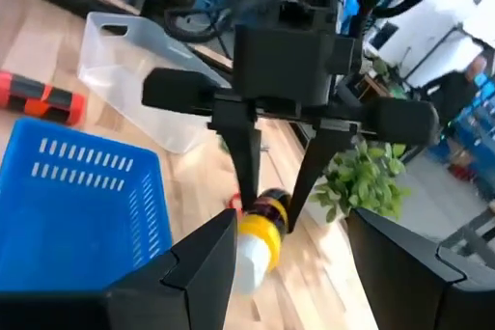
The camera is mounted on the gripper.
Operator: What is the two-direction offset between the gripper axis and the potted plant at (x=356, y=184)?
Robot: right 114mm and down 123mm
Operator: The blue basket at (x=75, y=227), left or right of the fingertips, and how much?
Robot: left 178mm
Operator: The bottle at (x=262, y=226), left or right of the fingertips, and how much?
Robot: left 15mm
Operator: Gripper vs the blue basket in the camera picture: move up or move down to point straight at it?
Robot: down
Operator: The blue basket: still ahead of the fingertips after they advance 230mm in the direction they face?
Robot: no
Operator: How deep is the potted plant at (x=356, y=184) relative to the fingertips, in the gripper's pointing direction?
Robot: about 326mm
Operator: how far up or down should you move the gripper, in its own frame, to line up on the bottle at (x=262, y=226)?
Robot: down 36mm
